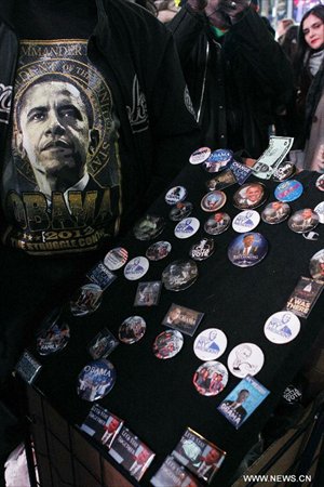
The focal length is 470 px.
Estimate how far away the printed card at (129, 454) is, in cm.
64.8
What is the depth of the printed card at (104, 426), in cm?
69.0
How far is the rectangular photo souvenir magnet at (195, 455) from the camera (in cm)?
61.2
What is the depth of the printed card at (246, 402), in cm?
61.8
